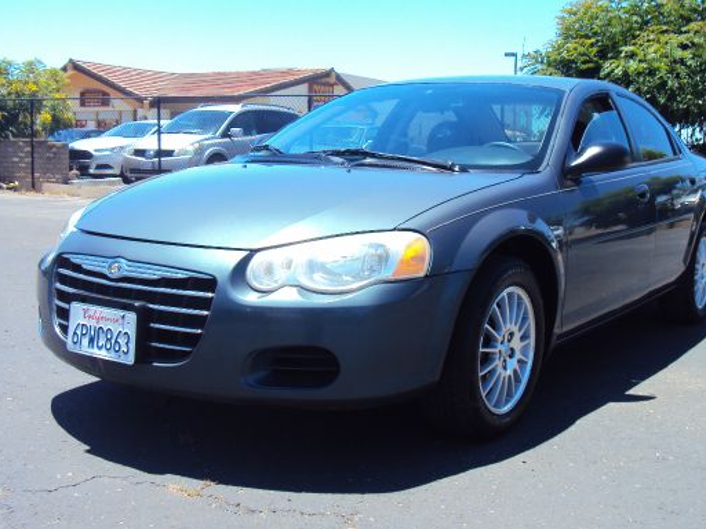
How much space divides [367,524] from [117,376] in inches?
44.2

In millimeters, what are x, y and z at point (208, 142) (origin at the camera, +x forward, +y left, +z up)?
(16060, 2623, 2223)

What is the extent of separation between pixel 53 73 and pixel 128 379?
18.3 meters

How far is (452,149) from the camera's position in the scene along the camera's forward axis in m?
4.28

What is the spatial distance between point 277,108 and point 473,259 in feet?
47.1

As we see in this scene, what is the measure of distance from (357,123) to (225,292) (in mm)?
1948

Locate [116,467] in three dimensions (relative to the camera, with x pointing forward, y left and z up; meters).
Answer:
(3.39, 0.90, -0.77)

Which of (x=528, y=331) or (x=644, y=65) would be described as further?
(x=644, y=65)

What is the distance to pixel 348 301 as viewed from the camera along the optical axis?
10.2 ft

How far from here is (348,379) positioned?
3.14 meters

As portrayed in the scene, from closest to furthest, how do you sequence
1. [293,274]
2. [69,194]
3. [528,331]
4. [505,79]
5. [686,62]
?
[293,274] → [528,331] → [505,79] → [686,62] → [69,194]

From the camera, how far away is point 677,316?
236 inches

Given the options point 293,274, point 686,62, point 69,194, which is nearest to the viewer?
point 293,274

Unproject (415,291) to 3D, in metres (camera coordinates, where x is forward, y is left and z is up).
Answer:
(3.19, -0.23, -0.10)

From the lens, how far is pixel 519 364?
3.84 metres

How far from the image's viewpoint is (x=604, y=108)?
4.96 meters

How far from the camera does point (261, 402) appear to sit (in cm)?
318

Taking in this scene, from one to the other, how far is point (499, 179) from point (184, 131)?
1356 centimetres

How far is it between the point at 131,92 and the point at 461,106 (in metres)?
39.4

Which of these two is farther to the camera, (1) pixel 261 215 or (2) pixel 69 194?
(2) pixel 69 194

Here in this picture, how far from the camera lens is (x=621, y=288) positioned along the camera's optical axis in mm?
4684

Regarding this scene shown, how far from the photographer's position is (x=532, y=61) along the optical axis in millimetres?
13017

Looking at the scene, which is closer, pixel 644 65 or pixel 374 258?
pixel 374 258
